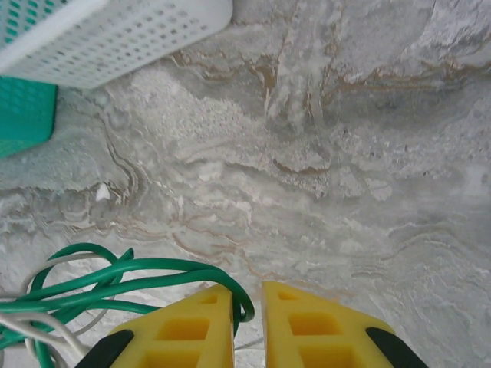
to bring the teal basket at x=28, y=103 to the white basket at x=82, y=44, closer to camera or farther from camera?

closer

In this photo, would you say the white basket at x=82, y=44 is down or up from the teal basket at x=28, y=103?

up

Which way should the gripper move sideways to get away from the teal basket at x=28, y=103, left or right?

right

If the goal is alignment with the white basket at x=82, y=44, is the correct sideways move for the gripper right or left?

left

